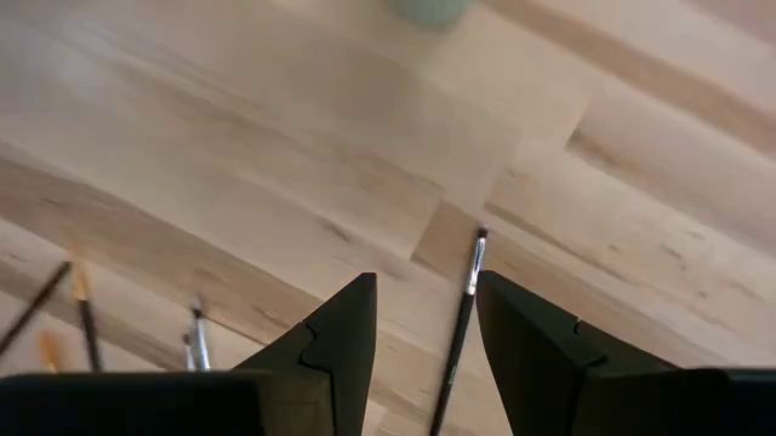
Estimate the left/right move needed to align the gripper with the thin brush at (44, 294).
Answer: 22.2 centimeters left
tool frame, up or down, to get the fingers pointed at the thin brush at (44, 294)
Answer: down
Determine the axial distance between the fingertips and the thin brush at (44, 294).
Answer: 10.7 centimeters
